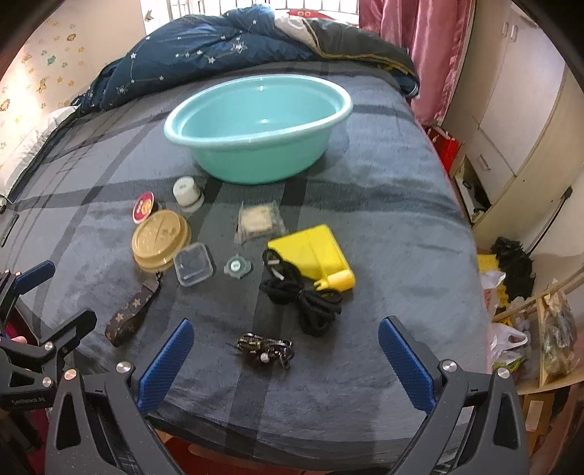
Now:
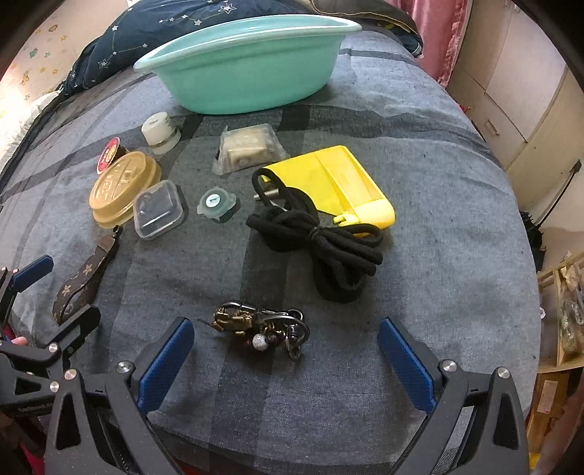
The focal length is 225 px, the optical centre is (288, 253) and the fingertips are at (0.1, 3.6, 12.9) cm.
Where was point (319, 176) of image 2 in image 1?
[307, 250]
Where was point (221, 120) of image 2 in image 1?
[236, 188]
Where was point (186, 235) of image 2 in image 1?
[216, 286]
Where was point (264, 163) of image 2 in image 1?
[270, 235]
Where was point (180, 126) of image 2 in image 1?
[202, 188]
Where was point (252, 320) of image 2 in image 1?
[260, 345]
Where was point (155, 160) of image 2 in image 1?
[185, 219]
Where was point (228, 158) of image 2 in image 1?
[245, 232]
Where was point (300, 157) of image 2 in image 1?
[295, 235]
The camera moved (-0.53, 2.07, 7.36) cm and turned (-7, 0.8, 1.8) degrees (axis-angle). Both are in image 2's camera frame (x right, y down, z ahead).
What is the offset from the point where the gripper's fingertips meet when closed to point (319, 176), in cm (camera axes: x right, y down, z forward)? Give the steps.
Same point in image 1: (307, 250)
Lens distortion: too large to triangulate
Depth by eye ≈ 13.9 cm
Right of the camera ≈ 2.0 cm
Down from the camera ≈ -5.0 cm
Offset = (right, down, depth) - fingertips = (2.0, -5.0, 13.9) - (0.1, 3.6, 12.9) = (1.9, -8.6, 1.0) cm
Between the fingers? no
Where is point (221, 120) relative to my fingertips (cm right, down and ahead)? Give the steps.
Same point in image 1: (236, 188)
Lens distortion: too large to triangulate
Depth by eye ≈ 19.5 cm
Right of the camera ≈ -6.9 cm
Down from the camera ≈ -13.7 cm
Offset = (right, down, depth) - fingertips = (-6.9, -13.7, 19.5) - (0.1, 3.6, 12.9) = (-7.0, -17.3, 6.6) cm
Between the fingers? no
